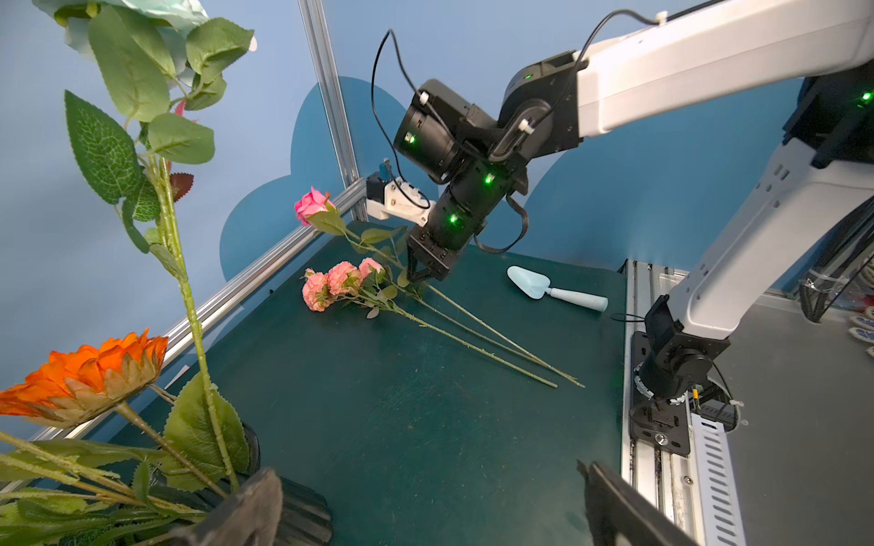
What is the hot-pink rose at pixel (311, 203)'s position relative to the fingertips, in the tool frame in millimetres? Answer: To get to the hot-pink rose at pixel (311, 203): 165 millimetres to the left, 4 millimetres up and 367 millimetres forward.
